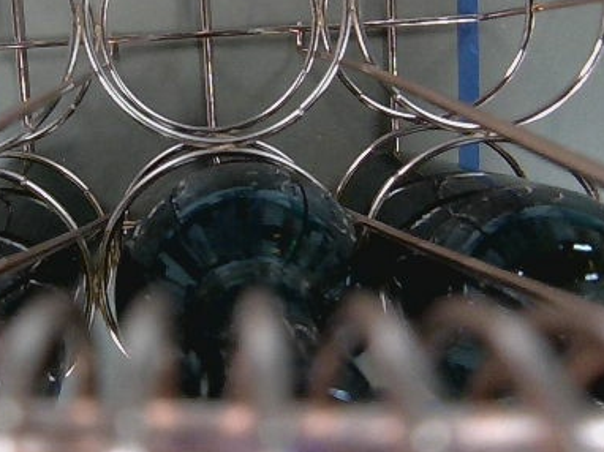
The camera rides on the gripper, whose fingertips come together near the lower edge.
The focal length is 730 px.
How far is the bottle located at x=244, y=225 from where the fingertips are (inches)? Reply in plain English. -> Measured from the fingertips, the bottle located at x=244, y=225 is 2.1 in away.
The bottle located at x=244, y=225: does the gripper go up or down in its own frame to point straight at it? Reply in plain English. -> In the gripper's own frame, pointing straight at the bottle located at x=244, y=225 requires the gripper to move up.
